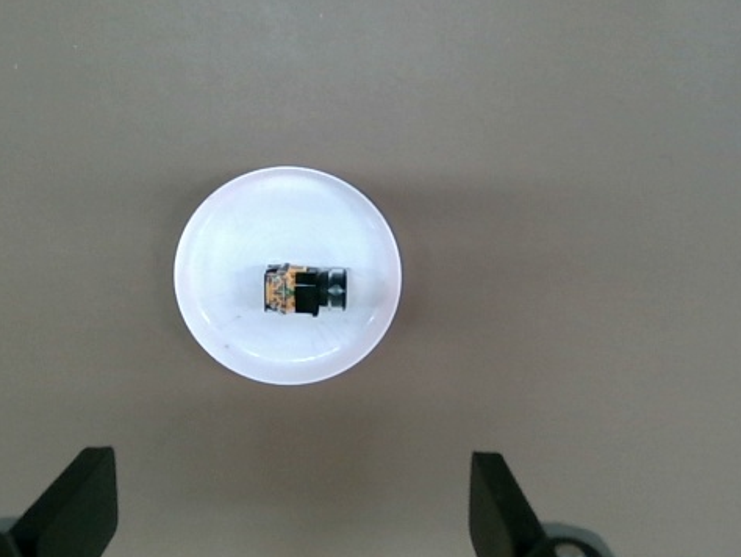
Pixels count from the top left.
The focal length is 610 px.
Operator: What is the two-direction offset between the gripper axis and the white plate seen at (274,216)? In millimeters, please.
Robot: In the tool frame, pointing the fingers straight at the white plate seen at (274,216) calls for a shift of 39mm to the left and 45mm up.
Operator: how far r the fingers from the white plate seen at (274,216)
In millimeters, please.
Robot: Measured at the fingertips, my distance to the white plate seen at (274,216) is 347mm.
